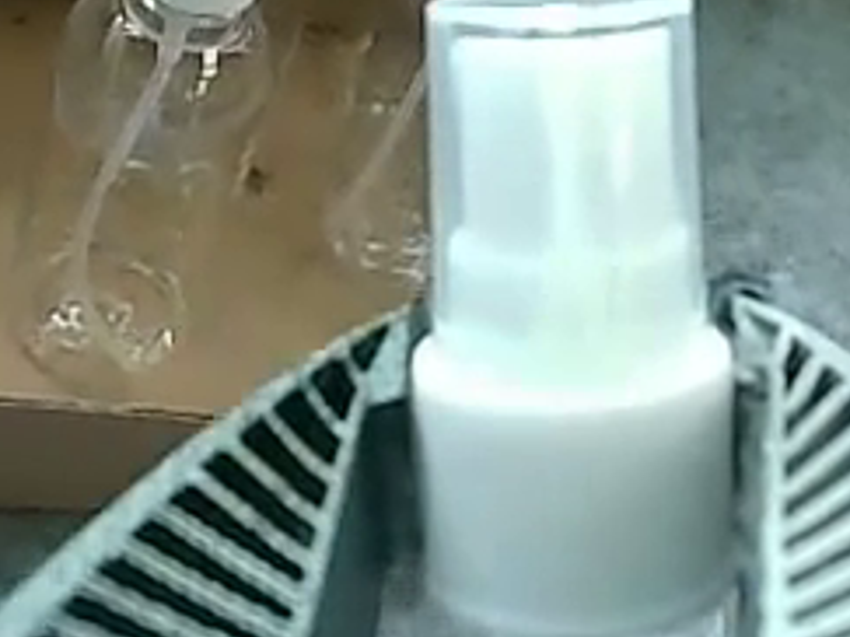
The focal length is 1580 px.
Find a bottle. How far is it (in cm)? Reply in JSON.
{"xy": [166, 47], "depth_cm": 29.2}
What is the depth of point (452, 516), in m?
0.121
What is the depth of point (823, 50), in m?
0.516
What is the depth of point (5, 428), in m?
0.294
